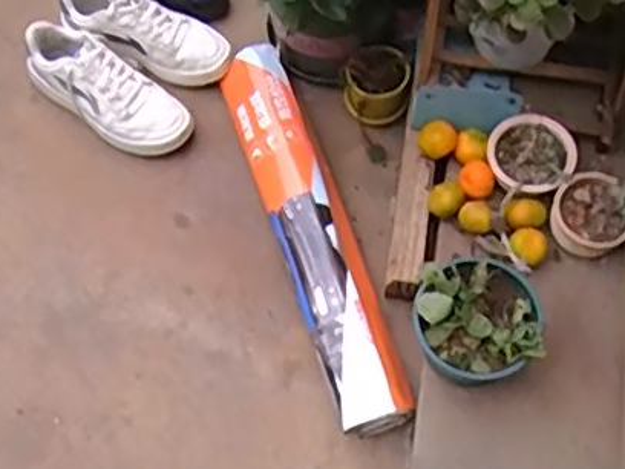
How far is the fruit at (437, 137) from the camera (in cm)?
119.5
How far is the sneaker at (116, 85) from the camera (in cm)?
129.9
